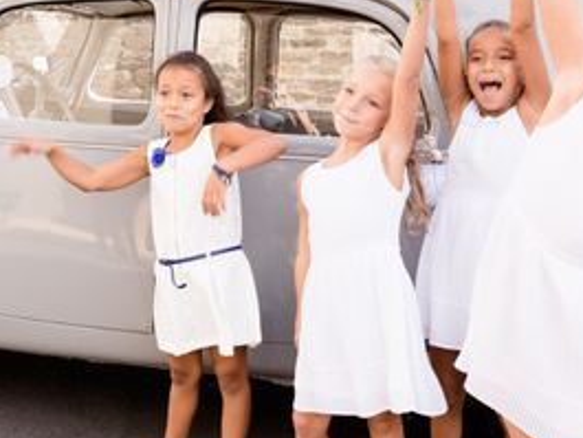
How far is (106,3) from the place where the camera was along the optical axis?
3735 mm

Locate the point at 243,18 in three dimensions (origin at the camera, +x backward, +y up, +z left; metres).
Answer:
(-3.65, 0.71, 0.17)

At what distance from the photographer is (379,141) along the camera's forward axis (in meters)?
2.98

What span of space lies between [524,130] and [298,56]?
0.94m

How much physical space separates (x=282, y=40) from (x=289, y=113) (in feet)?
0.84

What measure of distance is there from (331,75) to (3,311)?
1502 millimetres

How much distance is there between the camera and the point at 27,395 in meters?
4.35

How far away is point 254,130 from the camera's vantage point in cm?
332

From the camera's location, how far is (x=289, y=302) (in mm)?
3572

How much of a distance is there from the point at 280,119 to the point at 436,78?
24.0 inches

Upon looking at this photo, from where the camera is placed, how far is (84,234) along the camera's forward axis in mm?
3678

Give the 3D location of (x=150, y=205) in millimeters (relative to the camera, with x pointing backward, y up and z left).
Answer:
(-3568, 46, 491)

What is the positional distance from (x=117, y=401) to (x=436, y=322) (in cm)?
170

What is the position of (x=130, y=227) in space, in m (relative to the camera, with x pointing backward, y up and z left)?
(-3.64, -0.03, 0.57)

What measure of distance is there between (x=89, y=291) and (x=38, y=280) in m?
0.21

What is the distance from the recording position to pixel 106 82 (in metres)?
3.75

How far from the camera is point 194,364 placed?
3.47 meters

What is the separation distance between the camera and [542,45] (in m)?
3.37
